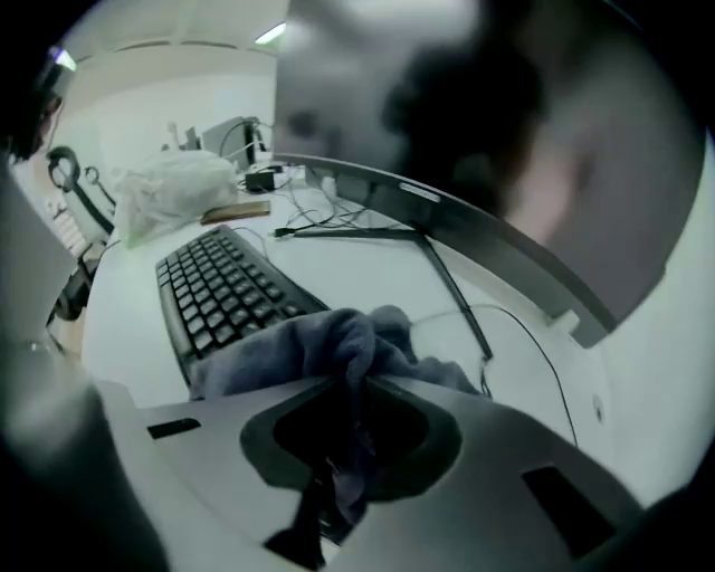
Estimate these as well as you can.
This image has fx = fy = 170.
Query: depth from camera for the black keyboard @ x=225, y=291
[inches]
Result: Around 5.8 inches
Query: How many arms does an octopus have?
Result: An octopus has eight arms.
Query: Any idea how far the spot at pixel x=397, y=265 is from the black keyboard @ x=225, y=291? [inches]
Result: Around 8.8 inches
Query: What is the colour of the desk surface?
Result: The desk surface is white.
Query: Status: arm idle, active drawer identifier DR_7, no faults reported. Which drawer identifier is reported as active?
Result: The active drawer identifier is DR_7.
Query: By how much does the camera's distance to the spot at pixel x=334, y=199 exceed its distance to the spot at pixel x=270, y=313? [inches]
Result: Around 9.8 inches
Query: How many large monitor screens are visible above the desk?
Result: There is one large monitor screen visible above the desk.
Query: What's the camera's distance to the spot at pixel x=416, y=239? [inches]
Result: Around 10.9 inches
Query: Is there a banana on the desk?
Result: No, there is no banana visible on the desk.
